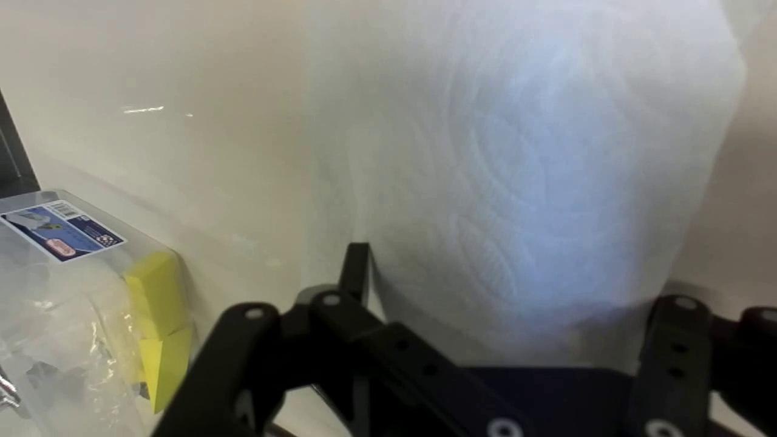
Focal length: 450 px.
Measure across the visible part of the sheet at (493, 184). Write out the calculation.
Real span ≈ 15.4 cm
Edge pixels: (313, 183), (707, 186)
Apparent span = √((707 − 313)² + (186 − 183)²) = 394 px
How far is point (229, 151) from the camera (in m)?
0.240
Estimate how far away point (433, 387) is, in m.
0.080
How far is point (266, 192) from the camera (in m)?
0.240
